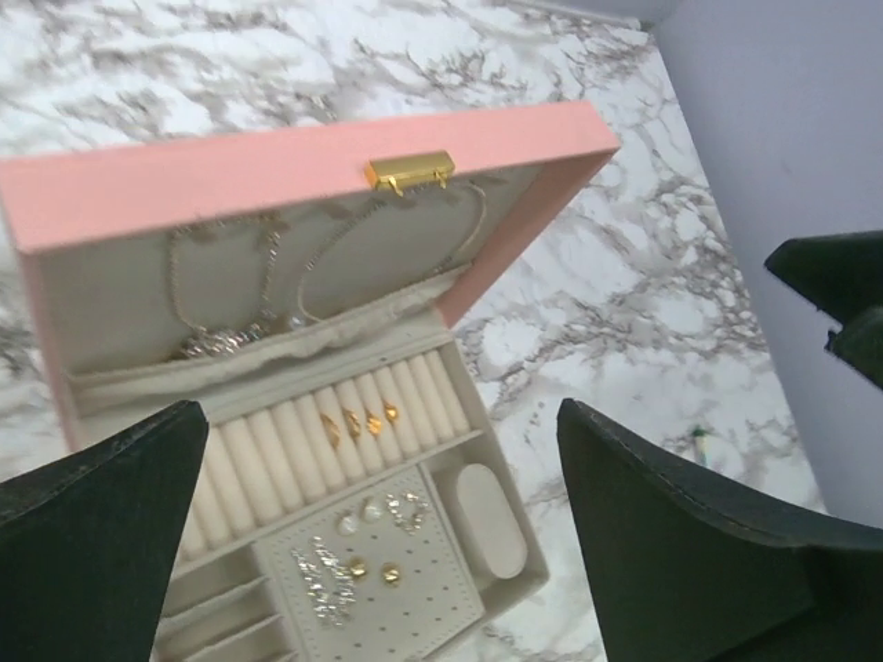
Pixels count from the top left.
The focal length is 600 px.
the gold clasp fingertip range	3.3 inches
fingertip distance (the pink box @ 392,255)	5.8 inches
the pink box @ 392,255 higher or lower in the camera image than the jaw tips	higher
